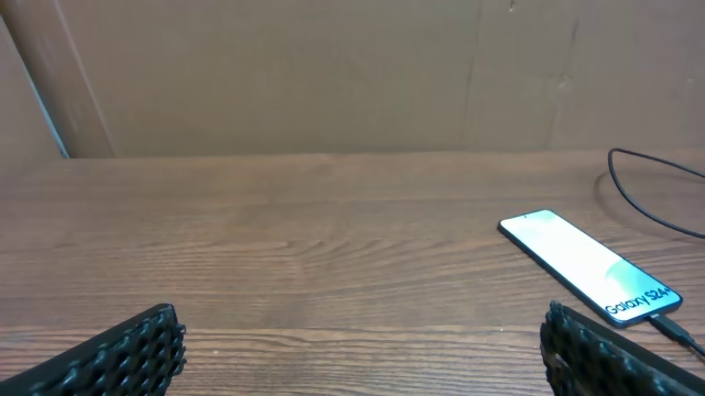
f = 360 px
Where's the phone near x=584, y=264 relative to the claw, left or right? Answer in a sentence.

The phone near x=584, y=264 lies to the gripper's right.

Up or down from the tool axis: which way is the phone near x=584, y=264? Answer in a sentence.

Move the gripper down.

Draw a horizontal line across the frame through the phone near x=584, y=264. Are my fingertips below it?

Yes.

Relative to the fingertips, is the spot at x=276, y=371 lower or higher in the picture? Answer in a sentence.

The spot at x=276, y=371 is lower in the picture.

